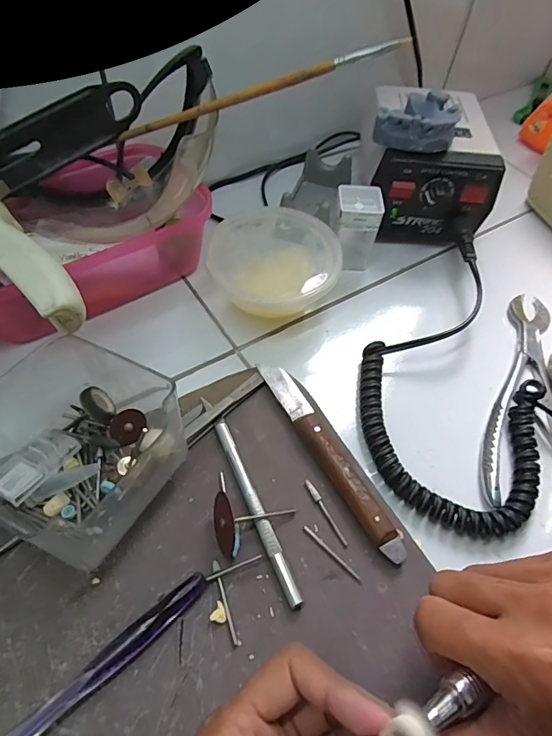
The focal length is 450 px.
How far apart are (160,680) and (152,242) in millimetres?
279

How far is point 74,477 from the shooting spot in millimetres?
260

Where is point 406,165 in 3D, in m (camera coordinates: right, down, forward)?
(0.104, -0.162, 0.362)

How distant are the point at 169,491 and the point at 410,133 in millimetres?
316

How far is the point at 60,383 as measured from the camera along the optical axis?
282mm

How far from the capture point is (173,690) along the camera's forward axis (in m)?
0.22

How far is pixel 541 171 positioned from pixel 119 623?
20.29 inches

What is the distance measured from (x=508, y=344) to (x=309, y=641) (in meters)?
0.26

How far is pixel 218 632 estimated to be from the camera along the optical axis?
9.25 inches

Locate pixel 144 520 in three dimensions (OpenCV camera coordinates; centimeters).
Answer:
(-7.7, 8.9, 26.5)

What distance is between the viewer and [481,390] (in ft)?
1.12

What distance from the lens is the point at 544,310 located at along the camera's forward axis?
38.1 cm

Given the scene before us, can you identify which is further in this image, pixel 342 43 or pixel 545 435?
pixel 342 43

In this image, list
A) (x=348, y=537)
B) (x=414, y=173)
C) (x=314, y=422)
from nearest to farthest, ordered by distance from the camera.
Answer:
(x=348, y=537), (x=314, y=422), (x=414, y=173)

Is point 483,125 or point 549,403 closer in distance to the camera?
point 549,403

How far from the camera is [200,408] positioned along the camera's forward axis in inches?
12.12

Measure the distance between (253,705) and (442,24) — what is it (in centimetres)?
65.9

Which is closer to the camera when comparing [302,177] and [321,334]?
[321,334]

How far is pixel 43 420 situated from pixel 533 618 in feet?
0.89

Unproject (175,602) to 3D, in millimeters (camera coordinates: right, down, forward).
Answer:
(-52, 121, 235)

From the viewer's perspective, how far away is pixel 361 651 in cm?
23.6

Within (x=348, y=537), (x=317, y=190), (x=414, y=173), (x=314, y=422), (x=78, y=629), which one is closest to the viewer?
(x=78, y=629)

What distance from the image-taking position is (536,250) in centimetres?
43.4
